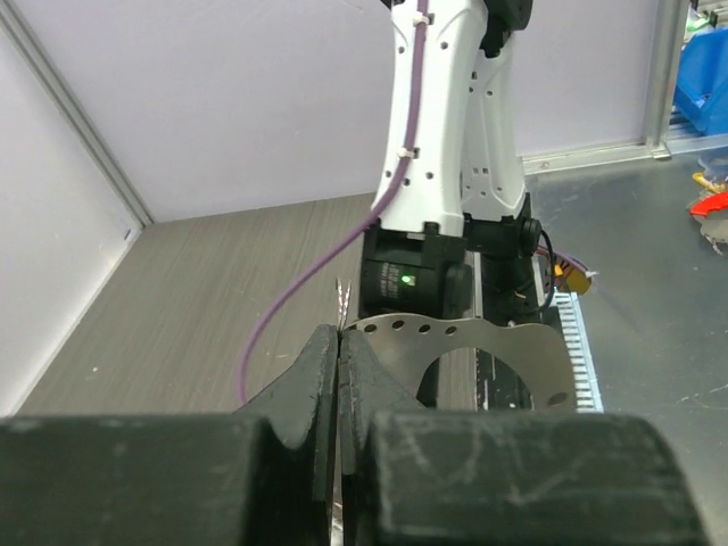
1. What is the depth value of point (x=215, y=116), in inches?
35.7 in
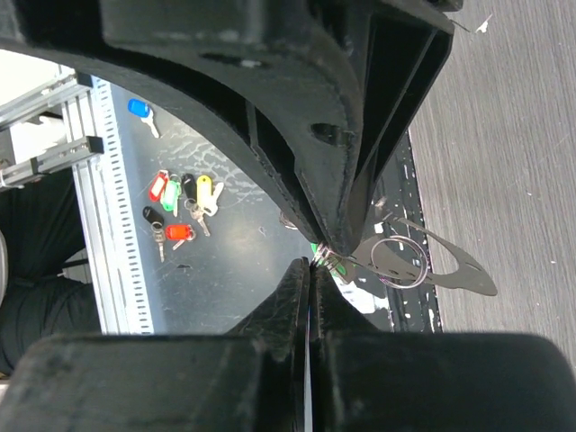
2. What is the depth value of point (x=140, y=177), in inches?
25.6 in
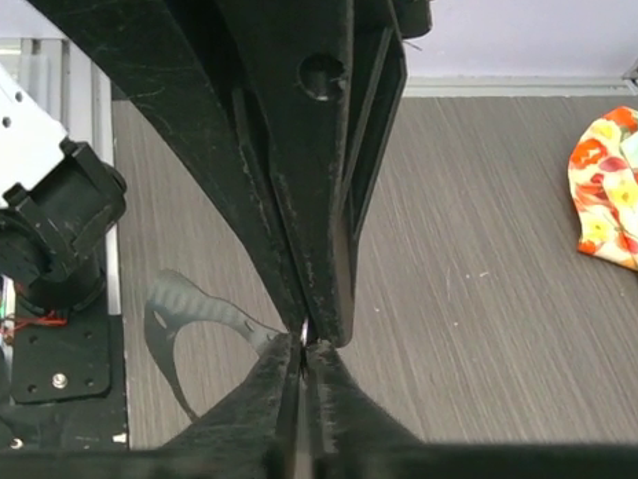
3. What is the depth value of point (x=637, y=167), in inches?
24.5 in
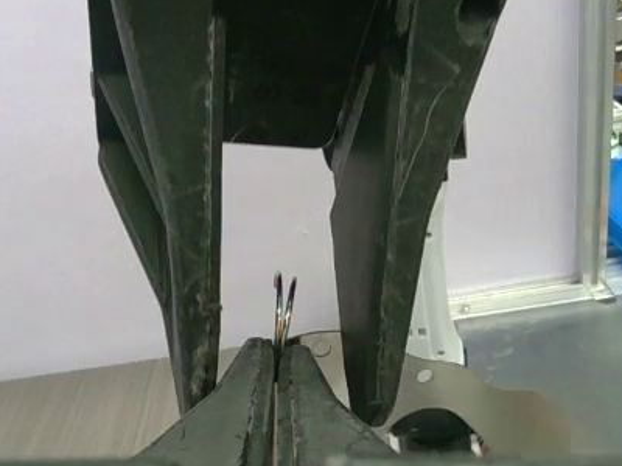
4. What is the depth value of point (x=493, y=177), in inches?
33.3 in
